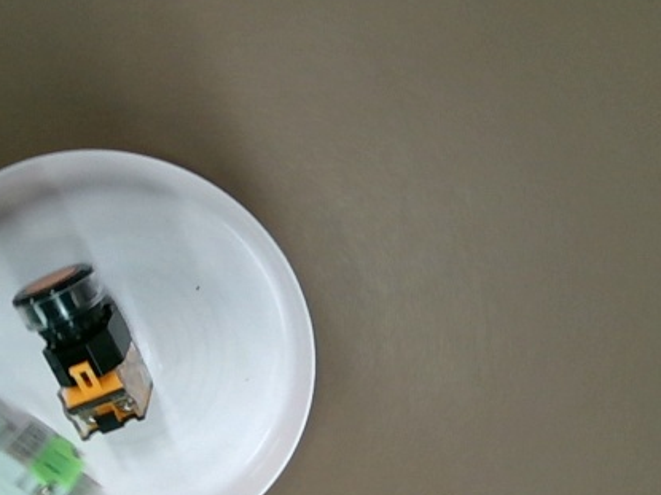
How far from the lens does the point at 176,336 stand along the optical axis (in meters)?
0.276

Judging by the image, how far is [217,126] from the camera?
27.0 cm

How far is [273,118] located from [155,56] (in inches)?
2.22

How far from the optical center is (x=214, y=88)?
0.880 ft

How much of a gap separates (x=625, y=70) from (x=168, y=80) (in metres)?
0.202

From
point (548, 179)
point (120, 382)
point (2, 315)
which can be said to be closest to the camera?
point (120, 382)

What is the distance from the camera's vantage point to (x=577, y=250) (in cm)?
29.6

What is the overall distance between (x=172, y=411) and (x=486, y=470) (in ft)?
0.513

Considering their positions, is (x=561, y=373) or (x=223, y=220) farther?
(x=561, y=373)

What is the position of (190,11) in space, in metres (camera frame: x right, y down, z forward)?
(-0.060, -0.100, 0.264)

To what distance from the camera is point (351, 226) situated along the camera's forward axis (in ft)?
0.926

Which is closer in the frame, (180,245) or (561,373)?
(180,245)

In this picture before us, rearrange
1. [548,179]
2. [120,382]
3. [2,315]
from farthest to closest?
[548,179], [2,315], [120,382]

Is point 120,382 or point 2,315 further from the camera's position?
point 2,315

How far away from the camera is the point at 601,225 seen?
0.296m

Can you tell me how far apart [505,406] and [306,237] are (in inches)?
5.02

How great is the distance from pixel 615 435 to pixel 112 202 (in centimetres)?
26.6

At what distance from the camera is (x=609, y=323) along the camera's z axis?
0.991ft

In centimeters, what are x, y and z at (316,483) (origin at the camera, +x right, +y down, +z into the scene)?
(-0.7, 11.5, 29.4)

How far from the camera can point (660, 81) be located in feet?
0.954

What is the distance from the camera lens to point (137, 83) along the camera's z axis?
0.867ft

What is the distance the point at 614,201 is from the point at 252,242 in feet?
0.549

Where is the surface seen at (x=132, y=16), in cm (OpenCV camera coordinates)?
(-8.4, -9.7, 26.1)
